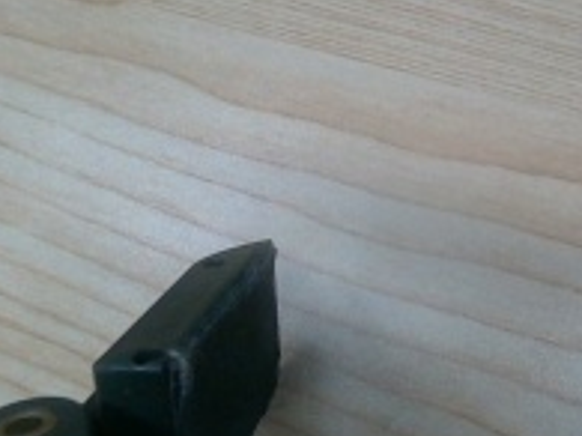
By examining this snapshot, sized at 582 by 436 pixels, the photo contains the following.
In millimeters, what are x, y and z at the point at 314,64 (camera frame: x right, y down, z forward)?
(7, -39, 168)

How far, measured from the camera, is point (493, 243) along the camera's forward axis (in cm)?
13.8

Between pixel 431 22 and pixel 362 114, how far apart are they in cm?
3.2

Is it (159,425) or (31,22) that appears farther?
(31,22)

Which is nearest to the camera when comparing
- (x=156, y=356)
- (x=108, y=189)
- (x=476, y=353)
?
(x=156, y=356)

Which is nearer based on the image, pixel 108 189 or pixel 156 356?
pixel 156 356

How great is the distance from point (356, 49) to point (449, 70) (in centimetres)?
2.5

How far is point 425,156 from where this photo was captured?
0.150m

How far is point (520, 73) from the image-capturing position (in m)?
0.153

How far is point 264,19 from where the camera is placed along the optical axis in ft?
0.584

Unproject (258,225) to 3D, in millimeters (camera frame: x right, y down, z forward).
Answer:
(-7, 2, 154)

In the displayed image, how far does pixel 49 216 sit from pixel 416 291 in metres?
0.090

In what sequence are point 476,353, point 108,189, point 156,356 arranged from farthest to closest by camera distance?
point 108,189, point 476,353, point 156,356

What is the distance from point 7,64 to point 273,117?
7.5cm

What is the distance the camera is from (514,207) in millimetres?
140

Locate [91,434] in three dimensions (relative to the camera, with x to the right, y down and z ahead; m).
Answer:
(-0.019, 0.021, 0.068)

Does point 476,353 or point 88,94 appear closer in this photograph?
point 476,353

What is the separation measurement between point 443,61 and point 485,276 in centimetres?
5.7

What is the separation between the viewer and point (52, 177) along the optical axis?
0.174m

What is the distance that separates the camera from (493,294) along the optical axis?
134 millimetres

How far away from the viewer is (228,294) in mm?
87

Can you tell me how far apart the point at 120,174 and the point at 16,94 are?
4.0 centimetres

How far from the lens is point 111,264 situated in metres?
0.159
